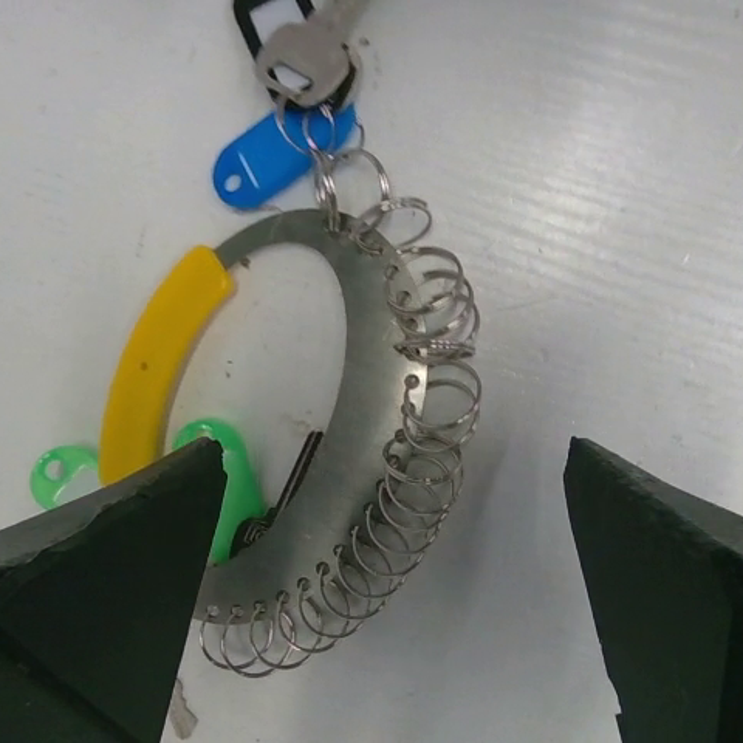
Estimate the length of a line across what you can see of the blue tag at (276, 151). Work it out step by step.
Actual size ~ 4.0 cm
Opposite edges: (218, 195), (324, 116)
Apparent size = sqrt((324 - 218)**2 + (195 - 116)**2) = 132 px
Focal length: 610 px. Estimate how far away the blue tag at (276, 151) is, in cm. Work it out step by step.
Distance = focal length * actual size / apparent size = 610 * 4.0 / 132 = 18.5 cm
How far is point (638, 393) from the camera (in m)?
0.167
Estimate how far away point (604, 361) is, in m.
0.167
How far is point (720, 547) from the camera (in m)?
0.082
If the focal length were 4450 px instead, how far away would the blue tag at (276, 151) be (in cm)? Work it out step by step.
Distance = focal length * actual size / apparent size = 4450 * 4.0 / 132 = 134.8 cm
